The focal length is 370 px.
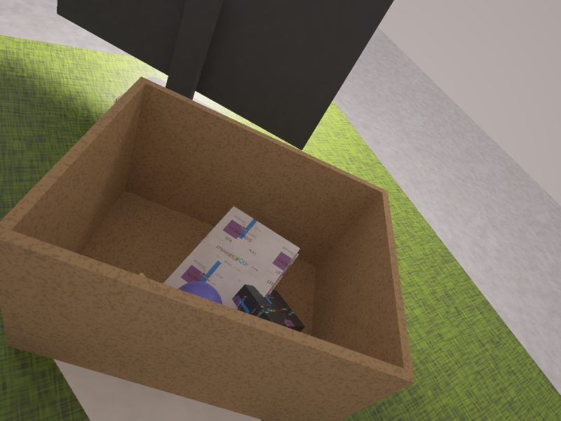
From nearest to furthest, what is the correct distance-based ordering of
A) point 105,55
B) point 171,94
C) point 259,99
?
1. point 171,94
2. point 259,99
3. point 105,55

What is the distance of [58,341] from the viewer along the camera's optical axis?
1.322 feet

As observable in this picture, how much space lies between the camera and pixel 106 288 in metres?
0.317

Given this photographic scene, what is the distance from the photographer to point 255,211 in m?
0.635

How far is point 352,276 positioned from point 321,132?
613 mm

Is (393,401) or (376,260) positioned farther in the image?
(393,401)

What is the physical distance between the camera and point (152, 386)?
1.514ft

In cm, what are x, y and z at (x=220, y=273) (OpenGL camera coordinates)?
(-8.6, -9.0, -52.6)

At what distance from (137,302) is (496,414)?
692 mm

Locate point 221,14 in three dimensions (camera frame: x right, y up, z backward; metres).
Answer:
(-0.108, 0.362, -0.678)

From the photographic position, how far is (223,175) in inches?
23.22

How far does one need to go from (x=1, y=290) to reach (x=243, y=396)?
0.283m

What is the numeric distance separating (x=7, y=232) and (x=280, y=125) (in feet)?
1.898

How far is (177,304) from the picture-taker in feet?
1.050

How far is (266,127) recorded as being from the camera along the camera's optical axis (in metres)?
0.801

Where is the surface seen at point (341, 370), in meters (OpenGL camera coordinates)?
(0.061, -0.160, -0.367)

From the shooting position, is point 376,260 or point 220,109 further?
point 220,109

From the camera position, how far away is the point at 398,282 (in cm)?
45.3

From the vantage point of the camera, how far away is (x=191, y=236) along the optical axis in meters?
0.637

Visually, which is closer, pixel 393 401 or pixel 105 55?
pixel 393 401

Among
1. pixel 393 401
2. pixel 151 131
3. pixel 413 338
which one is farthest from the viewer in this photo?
pixel 413 338

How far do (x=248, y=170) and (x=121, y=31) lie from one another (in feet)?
1.444

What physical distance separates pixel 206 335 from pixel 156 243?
0.939ft
